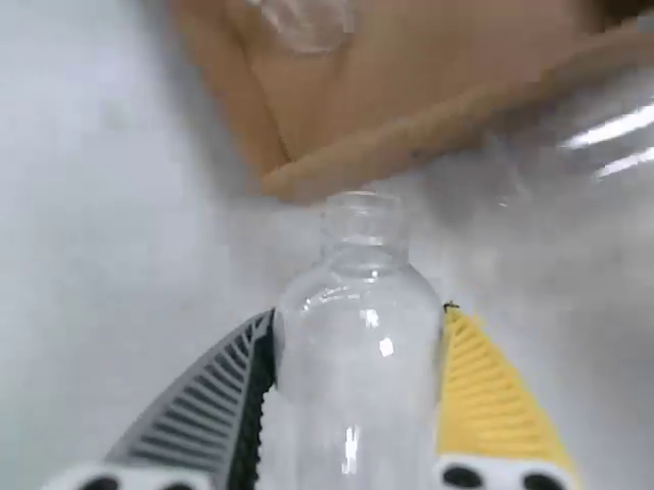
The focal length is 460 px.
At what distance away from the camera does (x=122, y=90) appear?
204mm

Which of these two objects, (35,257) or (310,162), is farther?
(35,257)

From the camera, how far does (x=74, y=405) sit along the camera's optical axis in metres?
0.210

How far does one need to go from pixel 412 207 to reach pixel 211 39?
0.104 metres

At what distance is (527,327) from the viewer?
0.175 meters

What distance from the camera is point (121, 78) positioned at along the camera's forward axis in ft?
0.670

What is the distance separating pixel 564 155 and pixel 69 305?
218 mm

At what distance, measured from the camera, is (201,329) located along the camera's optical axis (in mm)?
199

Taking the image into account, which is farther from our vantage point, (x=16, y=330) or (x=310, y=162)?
(x=16, y=330)

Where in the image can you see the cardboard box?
(428, 112)

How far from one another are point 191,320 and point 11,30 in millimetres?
164

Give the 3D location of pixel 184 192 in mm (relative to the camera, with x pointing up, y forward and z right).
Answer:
(24, 199, -62)

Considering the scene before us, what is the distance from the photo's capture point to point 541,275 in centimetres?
17.5

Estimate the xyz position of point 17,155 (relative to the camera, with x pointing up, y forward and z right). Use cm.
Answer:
(4.3, 21.6, -14.5)

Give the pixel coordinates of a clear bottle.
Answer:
[358,306]

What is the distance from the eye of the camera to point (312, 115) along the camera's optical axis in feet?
0.623

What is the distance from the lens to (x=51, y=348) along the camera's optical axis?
21.3 centimetres

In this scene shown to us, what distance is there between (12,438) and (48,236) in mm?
98
